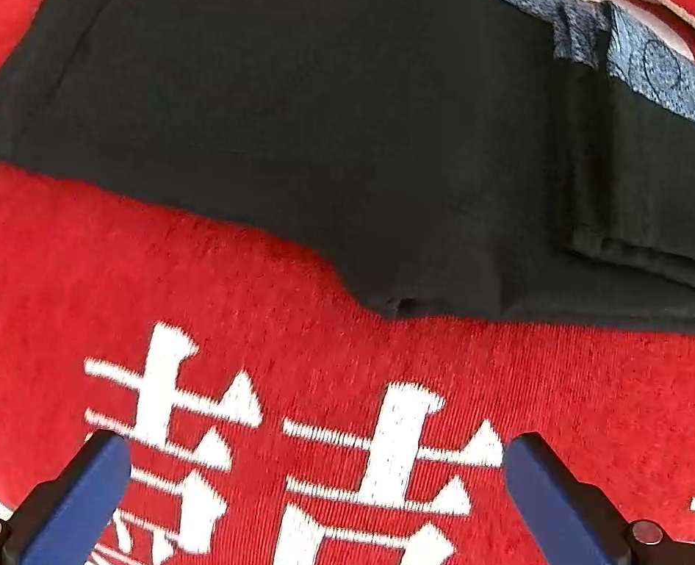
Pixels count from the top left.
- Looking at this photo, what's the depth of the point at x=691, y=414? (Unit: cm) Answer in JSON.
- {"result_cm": 18.6}
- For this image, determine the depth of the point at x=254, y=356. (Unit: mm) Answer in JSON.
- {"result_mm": 190}
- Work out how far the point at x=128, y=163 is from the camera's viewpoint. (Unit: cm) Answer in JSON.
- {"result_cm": 18.6}
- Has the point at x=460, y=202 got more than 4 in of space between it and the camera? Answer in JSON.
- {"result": true}
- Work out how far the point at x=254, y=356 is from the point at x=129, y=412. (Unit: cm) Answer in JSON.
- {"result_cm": 6.9}
